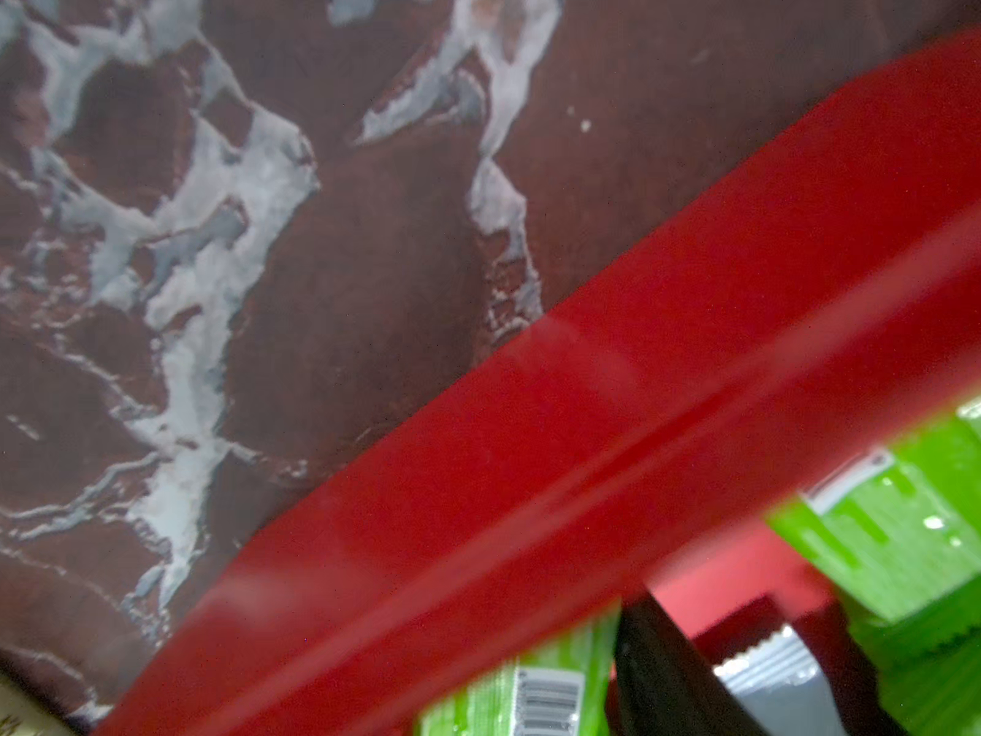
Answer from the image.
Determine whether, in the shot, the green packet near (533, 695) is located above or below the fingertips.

Below.

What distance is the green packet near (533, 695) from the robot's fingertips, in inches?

Roughly 0.7 inches.

